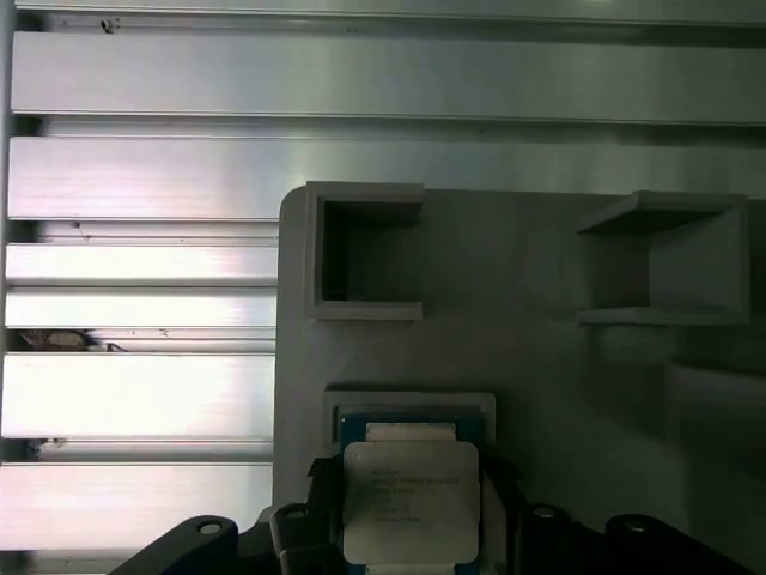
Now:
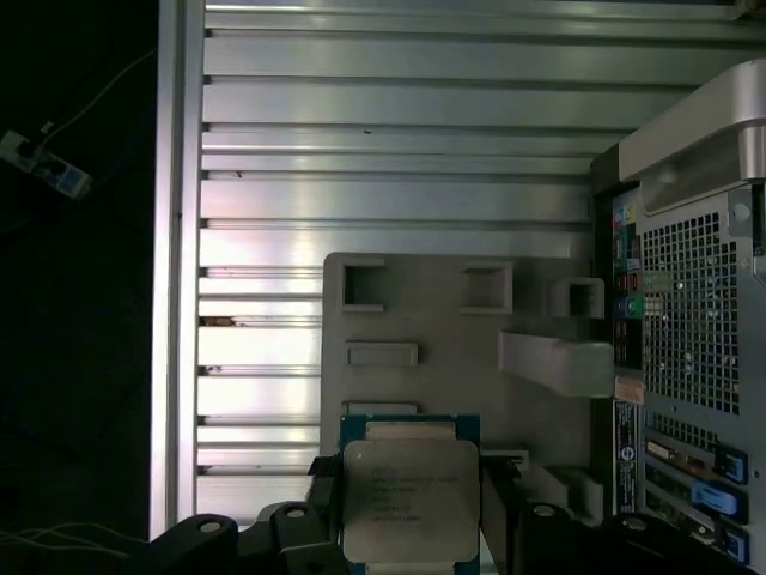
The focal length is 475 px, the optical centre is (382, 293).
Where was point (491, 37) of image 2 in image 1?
out of view
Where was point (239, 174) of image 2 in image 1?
[110, 28]
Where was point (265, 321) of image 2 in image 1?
[158, 339]
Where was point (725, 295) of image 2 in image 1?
out of view
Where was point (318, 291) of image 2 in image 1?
[271, 275]
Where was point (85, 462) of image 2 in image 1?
hidden
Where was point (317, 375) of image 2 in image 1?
[270, 457]
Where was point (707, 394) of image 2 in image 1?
out of view
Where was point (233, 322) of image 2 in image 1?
[92, 342]
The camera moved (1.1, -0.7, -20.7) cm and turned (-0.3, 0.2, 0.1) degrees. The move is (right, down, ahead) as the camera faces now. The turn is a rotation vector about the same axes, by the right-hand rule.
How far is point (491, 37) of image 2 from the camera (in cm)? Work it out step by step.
In image 1: out of view, so can't triangulate
Depth: about 39.5 cm
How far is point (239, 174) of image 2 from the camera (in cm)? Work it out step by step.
In image 1: (110, 28)
Lens distortion: small
Without the rotation = (110, 28) rotated by (0.3, -0.2, -0.1) degrees = (107, 25)
Disparity in y = 25 - 174 = -149 px
Pixels from centre = 25 - 293 = -268 px
Depth = (focal length * move down - pixels from centre * move ahead) / disparity = (475 * (-0.7) - (-268) * (-20.7)) / (-149) = (-332.5 - 5547.6) / (-149) = -5880.1 / (-149) = 39.5 cm
